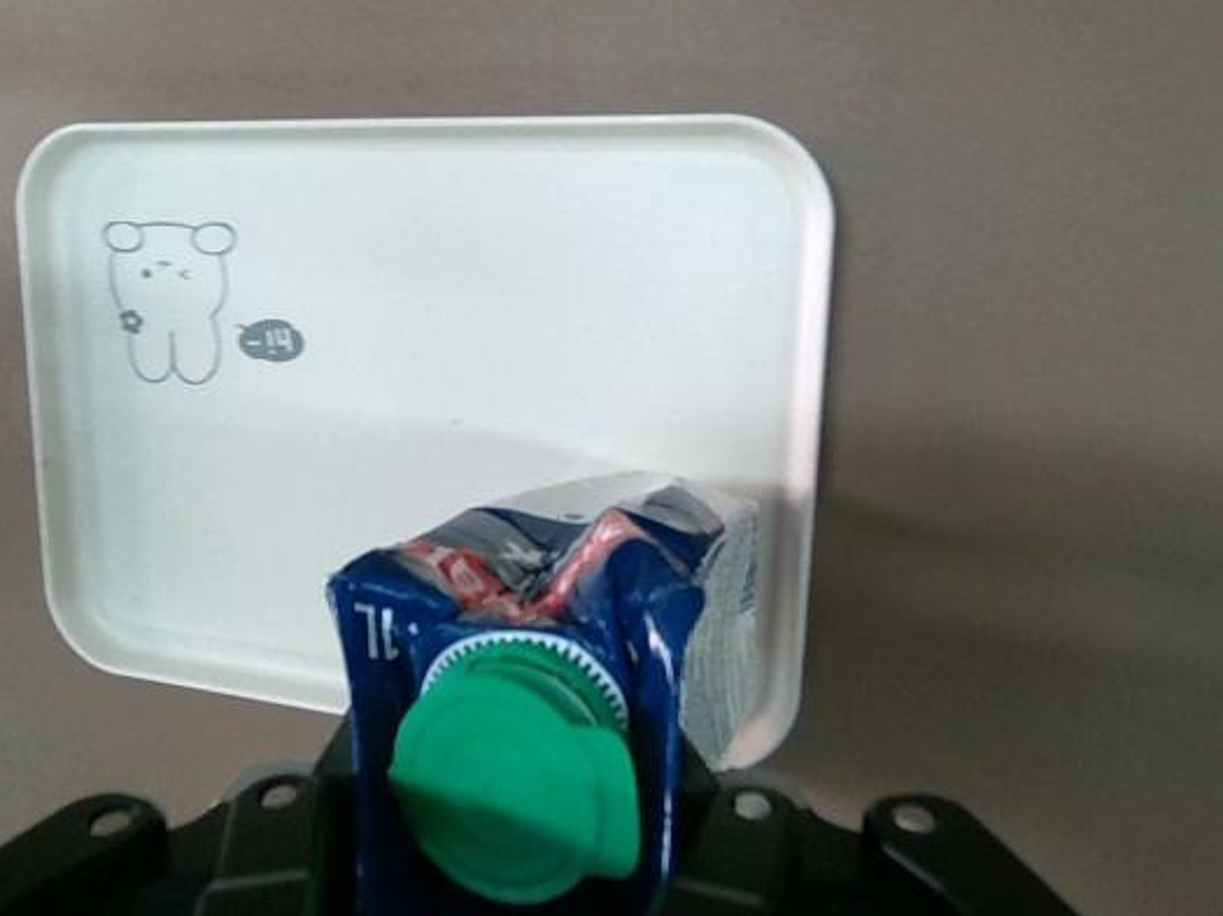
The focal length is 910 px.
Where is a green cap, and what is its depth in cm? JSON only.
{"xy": [511, 774], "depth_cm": 11.3}
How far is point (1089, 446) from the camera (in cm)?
27.4
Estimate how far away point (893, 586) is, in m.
0.29
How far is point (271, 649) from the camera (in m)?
0.36
